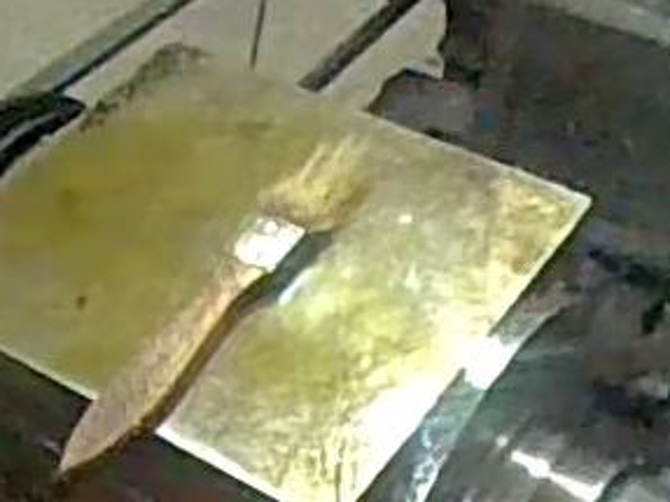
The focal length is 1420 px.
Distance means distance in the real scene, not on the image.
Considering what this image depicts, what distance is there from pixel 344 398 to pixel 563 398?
0.087 metres

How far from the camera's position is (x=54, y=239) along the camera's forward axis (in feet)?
1.513

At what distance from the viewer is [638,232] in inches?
25.65

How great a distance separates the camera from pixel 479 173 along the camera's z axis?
48.2 centimetres

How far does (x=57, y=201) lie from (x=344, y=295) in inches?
4.38

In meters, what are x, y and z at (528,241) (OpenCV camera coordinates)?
(0.060, -0.003, 0.453)

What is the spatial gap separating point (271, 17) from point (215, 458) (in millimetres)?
1426

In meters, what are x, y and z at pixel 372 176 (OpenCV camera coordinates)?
(0.012, -0.024, 0.472)

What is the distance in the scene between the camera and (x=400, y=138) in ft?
1.625

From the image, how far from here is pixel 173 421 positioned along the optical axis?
39.8cm

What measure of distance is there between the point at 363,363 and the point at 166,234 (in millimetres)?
87

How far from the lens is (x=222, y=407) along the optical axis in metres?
0.404

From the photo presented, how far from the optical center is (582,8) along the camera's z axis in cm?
62.7

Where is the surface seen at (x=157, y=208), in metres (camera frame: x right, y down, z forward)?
(-0.060, -0.014, 0.471)

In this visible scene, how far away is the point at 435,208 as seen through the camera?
1.534 feet

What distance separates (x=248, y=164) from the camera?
489 millimetres

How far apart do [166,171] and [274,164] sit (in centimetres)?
3.7
